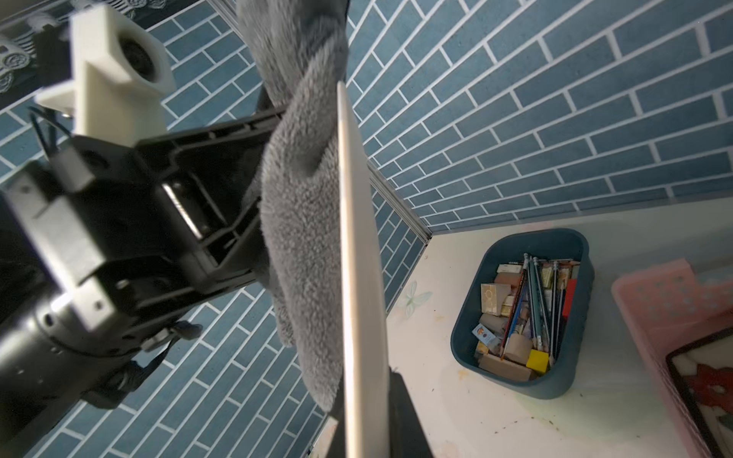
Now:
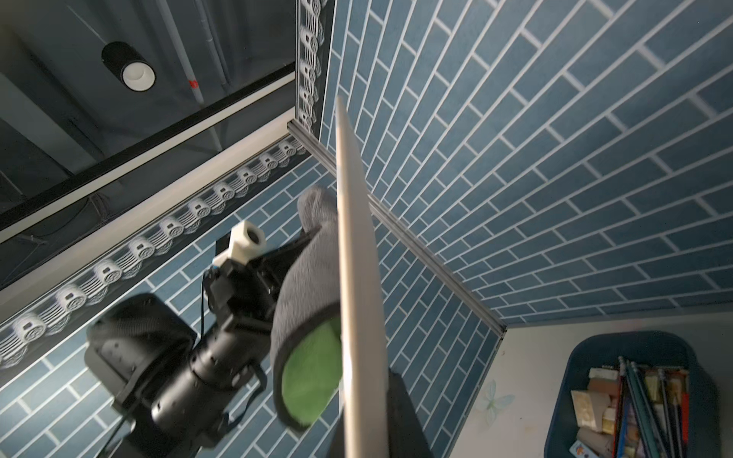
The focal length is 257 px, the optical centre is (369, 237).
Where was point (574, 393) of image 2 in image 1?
[483, 286]
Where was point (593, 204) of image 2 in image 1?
[534, 97]
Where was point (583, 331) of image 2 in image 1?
[499, 233]
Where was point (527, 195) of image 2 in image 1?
[472, 82]
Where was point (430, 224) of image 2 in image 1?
[364, 118]
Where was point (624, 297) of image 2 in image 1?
[538, 202]
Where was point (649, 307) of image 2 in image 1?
[556, 210]
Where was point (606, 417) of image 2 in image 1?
[506, 303]
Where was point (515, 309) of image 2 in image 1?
[441, 217]
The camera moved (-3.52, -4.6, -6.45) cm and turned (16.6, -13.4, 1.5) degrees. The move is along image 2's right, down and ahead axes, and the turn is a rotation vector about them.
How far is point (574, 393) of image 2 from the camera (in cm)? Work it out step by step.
In image 1: (483, 286)
Lens distortion: small, but non-square pixels can throw off triangulation
Depth by eye ≈ 43.1 cm
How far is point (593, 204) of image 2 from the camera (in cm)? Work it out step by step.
In image 1: (534, 97)
Lens distortion: small, but non-square pixels can throw off triangulation
Depth by eye ≈ 44.8 cm
